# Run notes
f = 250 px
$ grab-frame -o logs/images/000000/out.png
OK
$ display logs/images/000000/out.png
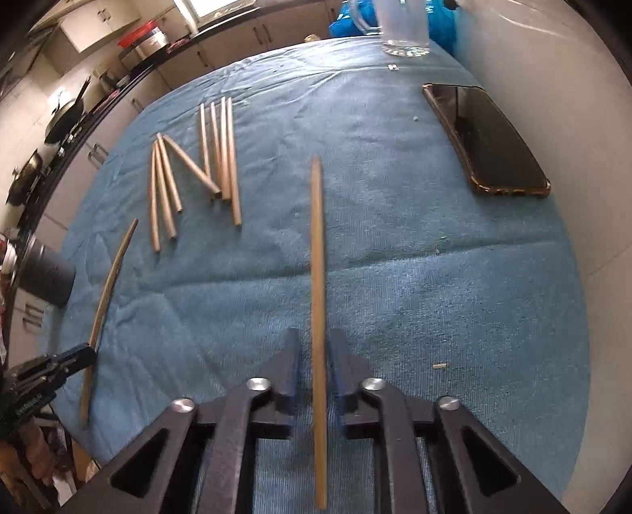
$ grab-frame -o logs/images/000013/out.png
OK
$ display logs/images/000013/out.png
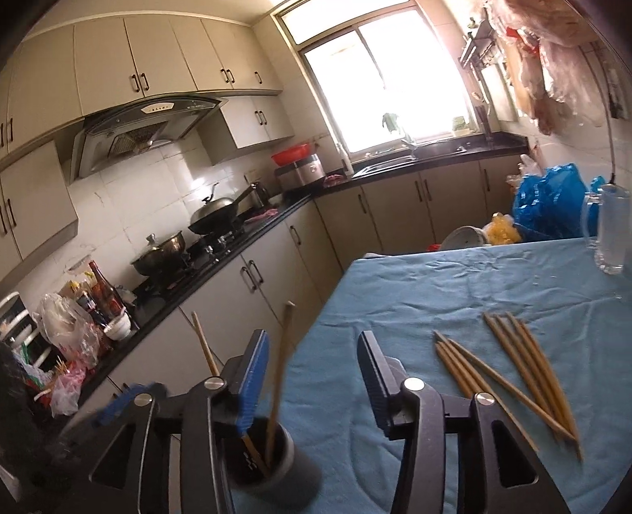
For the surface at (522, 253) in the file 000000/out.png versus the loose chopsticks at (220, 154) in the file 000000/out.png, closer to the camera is the surface at (522, 253) in the file 000000/out.png.
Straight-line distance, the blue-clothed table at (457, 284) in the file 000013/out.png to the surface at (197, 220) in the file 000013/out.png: 48 inches.
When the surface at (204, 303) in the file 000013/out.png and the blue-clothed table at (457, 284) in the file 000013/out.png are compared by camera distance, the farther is the surface at (204, 303) in the file 000013/out.png.
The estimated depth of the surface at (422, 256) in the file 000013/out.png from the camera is 21 inches.
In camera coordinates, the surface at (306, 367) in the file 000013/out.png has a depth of 14 inches.
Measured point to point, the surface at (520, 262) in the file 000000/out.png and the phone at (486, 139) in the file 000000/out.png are 4 inches apart.
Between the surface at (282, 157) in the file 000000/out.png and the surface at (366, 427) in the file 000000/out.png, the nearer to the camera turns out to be the surface at (366, 427) in the file 000000/out.png.
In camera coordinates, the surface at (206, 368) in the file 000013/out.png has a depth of 34 inches.
